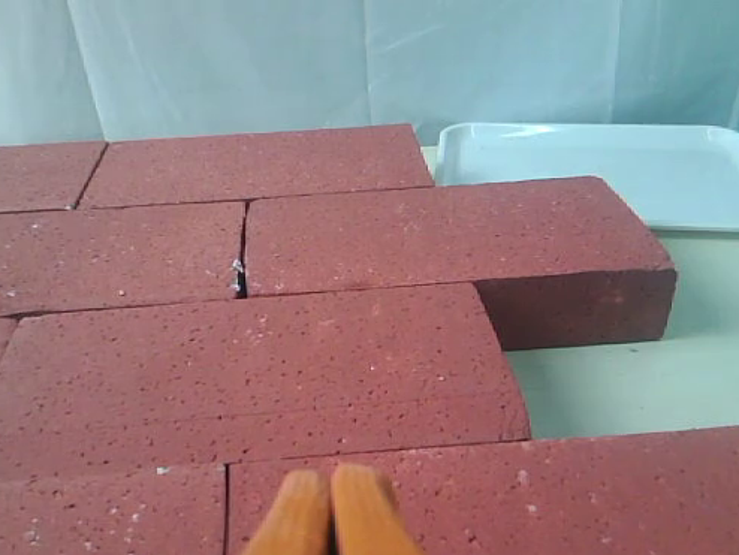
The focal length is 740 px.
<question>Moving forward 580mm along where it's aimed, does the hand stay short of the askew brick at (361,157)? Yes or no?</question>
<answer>no</answer>
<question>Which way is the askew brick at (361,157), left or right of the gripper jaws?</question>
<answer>right</answer>
